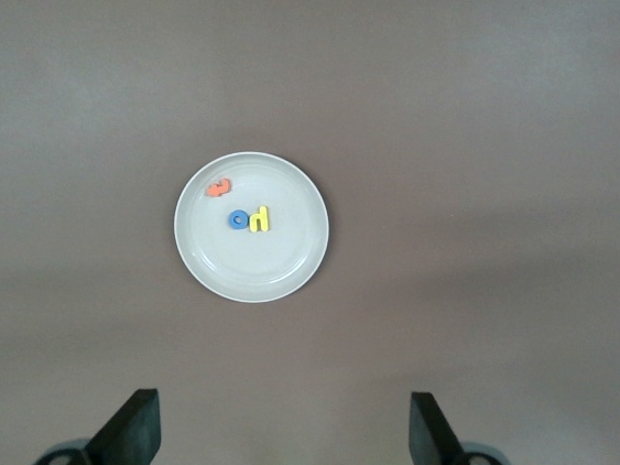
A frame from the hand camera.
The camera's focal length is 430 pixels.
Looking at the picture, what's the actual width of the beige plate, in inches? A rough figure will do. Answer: Looks like 8 inches.
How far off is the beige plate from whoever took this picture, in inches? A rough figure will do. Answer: Roughly 23 inches from the viewpoint.
